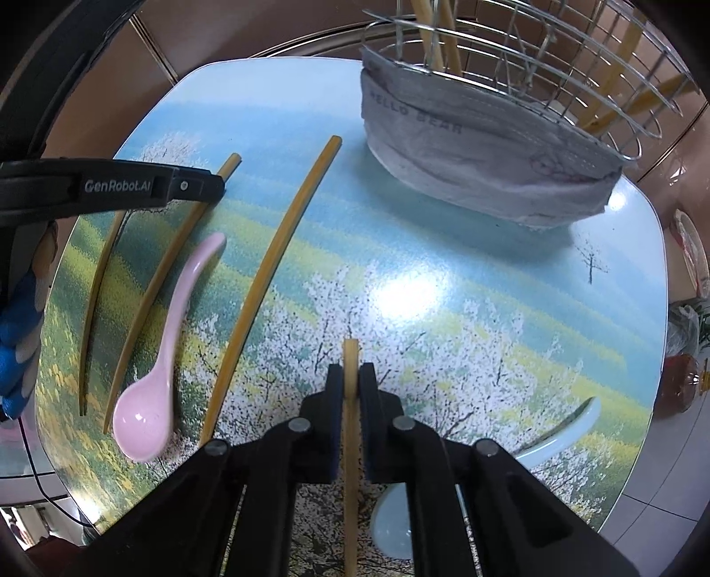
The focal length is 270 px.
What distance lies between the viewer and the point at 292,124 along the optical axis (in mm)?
175

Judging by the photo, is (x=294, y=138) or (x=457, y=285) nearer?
(x=457, y=285)

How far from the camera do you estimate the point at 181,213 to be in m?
0.17

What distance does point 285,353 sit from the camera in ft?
0.46

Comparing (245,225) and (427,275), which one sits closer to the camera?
(427,275)

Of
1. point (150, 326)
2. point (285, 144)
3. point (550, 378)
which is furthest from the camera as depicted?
point (285, 144)

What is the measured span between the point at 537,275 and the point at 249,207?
0.18m

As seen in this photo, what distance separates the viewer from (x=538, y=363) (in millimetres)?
120

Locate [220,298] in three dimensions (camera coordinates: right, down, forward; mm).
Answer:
(-79, 0, 152)

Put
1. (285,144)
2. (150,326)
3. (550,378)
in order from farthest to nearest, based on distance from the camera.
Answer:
(285,144), (150,326), (550,378)

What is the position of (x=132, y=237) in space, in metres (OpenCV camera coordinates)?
(-0.180, -0.051, 0.167)

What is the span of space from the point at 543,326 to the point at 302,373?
0.14 meters

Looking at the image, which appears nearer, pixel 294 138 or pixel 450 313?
pixel 450 313

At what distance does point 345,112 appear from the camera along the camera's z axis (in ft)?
0.57

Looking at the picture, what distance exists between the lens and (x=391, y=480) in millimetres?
70

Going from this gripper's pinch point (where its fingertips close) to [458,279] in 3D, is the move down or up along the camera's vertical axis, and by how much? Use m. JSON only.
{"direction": "up", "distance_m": 0.047}

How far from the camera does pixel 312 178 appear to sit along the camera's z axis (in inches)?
6.44

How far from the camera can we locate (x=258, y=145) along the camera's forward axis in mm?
174

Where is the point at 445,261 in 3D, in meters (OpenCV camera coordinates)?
(0.050, -0.020, 0.139)

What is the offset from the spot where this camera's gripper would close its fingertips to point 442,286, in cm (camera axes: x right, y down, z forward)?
(4.6, -4.3, 0.7)

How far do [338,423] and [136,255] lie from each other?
7.73 inches

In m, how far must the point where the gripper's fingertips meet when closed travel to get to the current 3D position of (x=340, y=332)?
0.02

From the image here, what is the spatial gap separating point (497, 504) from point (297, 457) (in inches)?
2.35

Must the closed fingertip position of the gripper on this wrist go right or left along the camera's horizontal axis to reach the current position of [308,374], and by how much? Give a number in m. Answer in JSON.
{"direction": "left", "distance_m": 0.024}

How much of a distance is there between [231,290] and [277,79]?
201 millimetres

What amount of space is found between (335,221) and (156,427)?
6.71 inches

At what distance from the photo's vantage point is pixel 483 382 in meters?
0.12
